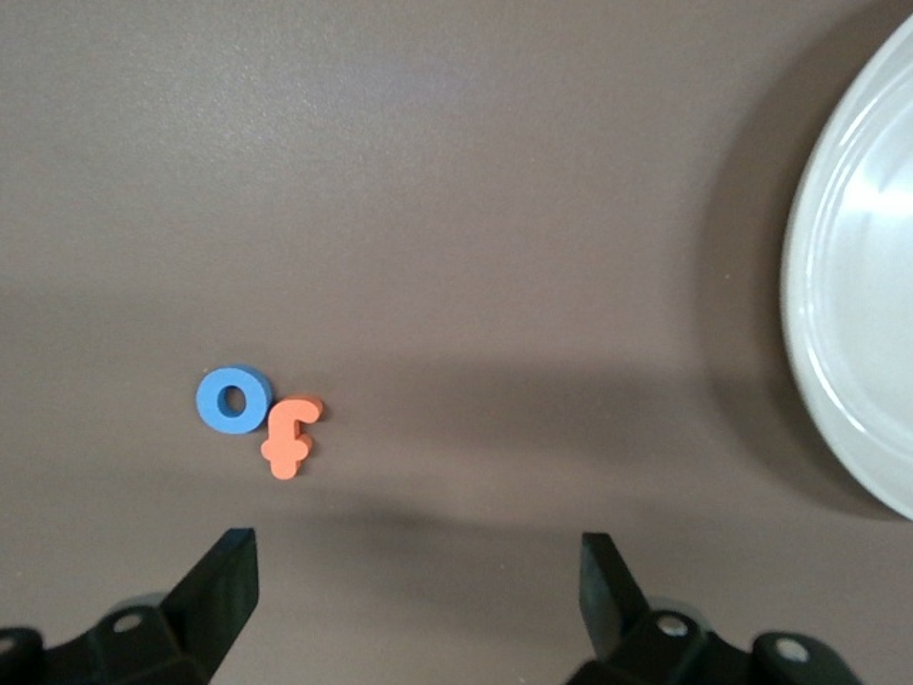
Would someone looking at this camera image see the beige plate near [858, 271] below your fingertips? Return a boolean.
False
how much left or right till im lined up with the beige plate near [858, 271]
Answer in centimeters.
Right 15.0 centimetres
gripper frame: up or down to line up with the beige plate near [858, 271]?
Up
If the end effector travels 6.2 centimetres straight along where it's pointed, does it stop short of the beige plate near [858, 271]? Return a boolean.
False
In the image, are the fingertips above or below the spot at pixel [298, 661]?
Above
